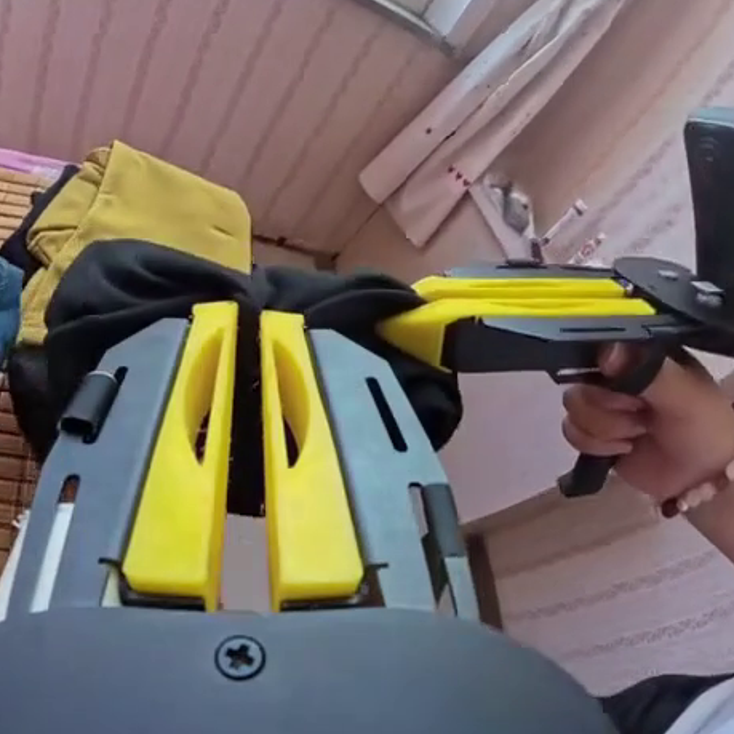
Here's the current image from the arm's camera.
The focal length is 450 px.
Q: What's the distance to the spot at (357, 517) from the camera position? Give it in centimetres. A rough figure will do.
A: around 8 centimetres
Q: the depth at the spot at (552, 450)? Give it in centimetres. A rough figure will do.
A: around 88 centimetres
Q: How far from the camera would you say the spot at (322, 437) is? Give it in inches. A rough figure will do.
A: around 3 inches
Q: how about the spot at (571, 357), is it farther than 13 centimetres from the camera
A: yes
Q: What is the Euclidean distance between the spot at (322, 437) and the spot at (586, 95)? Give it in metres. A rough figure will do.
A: around 1.13 metres
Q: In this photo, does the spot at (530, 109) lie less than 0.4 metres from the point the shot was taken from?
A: no
